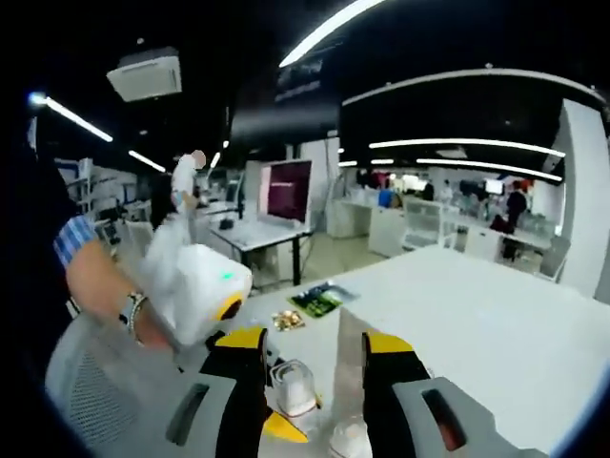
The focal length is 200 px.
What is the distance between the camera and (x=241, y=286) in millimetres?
127

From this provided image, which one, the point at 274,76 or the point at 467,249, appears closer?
the point at 274,76

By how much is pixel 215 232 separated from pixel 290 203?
12.02 inches

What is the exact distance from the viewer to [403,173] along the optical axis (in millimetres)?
5055

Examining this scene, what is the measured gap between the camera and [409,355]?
7.2 centimetres

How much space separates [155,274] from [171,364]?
1.025 ft

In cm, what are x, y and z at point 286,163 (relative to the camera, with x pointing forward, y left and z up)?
(74.0, 11.9, 29.2)

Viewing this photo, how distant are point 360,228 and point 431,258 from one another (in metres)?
3.14

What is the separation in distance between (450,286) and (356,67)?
301.4 centimetres

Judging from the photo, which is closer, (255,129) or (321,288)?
(321,288)

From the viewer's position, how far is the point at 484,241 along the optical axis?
167.3cm

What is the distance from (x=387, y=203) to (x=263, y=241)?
2724 millimetres

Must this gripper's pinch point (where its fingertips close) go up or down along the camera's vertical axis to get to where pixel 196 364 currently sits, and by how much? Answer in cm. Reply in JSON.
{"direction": "down", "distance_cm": 3.9}

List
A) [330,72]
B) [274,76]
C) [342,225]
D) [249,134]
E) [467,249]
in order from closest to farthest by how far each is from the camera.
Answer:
[330,72] → [274,76] → [249,134] → [467,249] → [342,225]

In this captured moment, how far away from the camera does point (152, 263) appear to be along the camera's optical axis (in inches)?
3.53

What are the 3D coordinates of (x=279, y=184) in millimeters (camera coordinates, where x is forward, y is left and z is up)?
(783, 151, 219)

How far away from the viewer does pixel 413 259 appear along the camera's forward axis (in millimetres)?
811

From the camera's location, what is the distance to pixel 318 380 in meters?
0.27

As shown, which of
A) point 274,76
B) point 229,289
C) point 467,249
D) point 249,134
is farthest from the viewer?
point 467,249

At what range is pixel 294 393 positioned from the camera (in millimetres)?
116

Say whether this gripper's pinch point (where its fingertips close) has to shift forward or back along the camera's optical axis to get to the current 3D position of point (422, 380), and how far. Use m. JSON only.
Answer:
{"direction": "back", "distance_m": 0.077}

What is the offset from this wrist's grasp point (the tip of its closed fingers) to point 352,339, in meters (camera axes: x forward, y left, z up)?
(0.022, -0.017, -0.026)

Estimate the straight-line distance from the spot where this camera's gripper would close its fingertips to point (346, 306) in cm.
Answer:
37.8

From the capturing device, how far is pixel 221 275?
0.12 meters

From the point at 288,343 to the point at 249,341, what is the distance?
308mm

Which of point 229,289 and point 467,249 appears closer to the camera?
point 229,289

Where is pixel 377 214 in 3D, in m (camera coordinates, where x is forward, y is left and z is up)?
(2.993, -0.928, 0.382)
